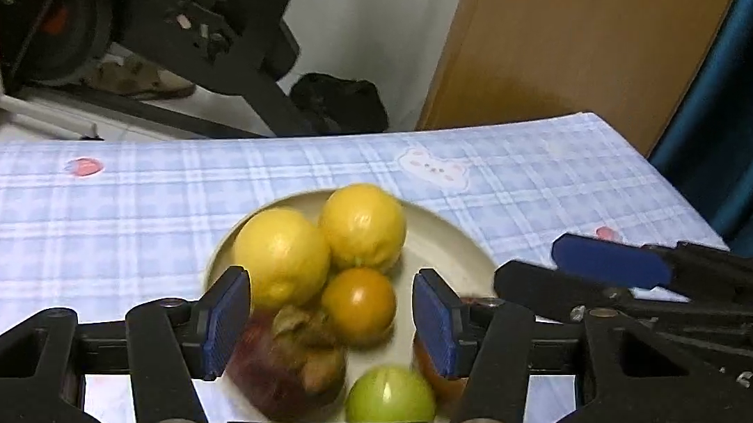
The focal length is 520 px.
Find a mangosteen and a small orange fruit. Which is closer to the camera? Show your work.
Mangosteen: pixel (294, 364), depth ≈ 21.5 cm
Small orange fruit: pixel (360, 305), depth ≈ 26.2 cm
Depths: 21.5 < 26.2
Answer: mangosteen
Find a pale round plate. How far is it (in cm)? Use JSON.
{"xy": [468, 253], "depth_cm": 33.4}
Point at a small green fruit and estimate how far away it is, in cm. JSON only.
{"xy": [389, 396], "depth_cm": 21.9}
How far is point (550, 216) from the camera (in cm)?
41.3
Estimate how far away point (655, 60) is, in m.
0.52
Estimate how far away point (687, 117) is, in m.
0.54
